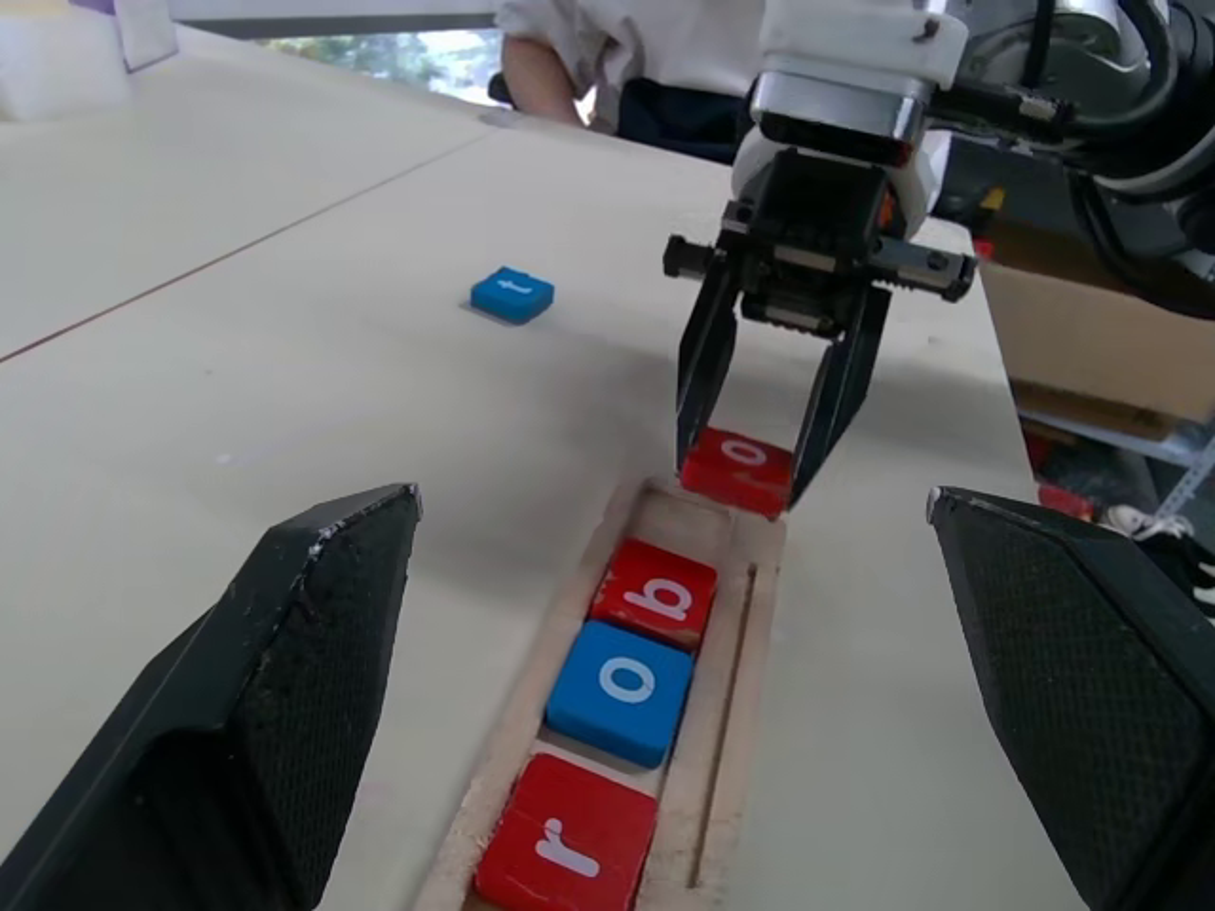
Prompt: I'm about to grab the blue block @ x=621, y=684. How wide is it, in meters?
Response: 0.033 m

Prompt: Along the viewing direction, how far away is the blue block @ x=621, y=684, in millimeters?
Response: 198 mm

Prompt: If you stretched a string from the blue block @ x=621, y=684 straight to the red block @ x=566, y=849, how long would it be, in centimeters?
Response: 4.6 cm

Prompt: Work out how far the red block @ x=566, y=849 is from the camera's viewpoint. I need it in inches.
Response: 6.3 in

